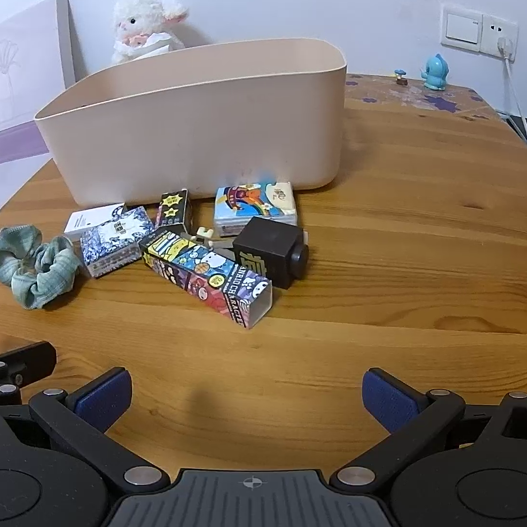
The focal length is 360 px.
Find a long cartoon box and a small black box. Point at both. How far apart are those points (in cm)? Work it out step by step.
Long cartoon box: at (239, 293), depth ≈ 22.4 cm
Small black box: at (271, 247), depth ≈ 23.8 cm
Offset across the image ≈ 3.6 cm
Depth offset = 23.8 - 22.4 = 1.4 cm
Distance = sqrt(offset across the image^2 + depth offset^2) = sqrt(3.6^2 + 1.4^2) = 3.9 cm
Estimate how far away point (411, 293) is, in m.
0.239
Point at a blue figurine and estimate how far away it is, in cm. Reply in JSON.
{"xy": [435, 73], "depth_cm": 52.7}
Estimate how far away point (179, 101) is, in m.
0.248
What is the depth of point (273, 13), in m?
0.560
